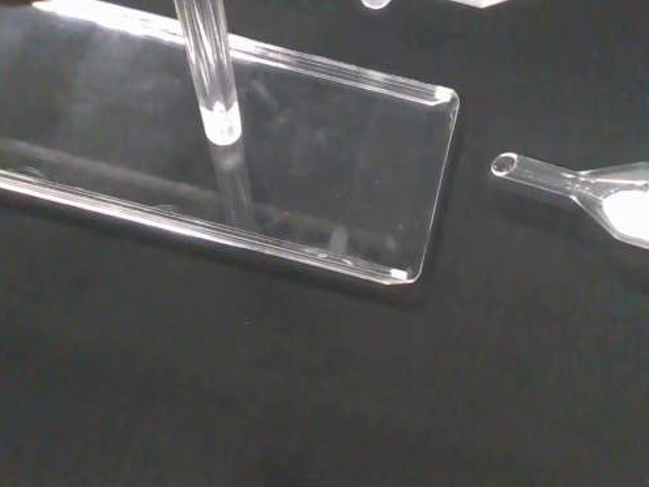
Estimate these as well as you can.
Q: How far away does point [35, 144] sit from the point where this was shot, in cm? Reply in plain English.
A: Roughly 35.4 centimeters from the viewpoint.
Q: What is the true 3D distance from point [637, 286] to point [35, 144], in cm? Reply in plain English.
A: Straight line: 26.8 centimeters.
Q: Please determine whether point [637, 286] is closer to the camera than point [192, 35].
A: No
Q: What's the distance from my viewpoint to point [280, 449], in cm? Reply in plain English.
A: It's 31.5 centimeters away.
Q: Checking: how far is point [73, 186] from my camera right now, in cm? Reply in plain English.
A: It's about 34.9 centimeters away.
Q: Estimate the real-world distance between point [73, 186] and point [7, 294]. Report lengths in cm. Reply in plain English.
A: About 5.3 centimeters, straight-line.
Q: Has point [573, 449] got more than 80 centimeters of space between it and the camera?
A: No
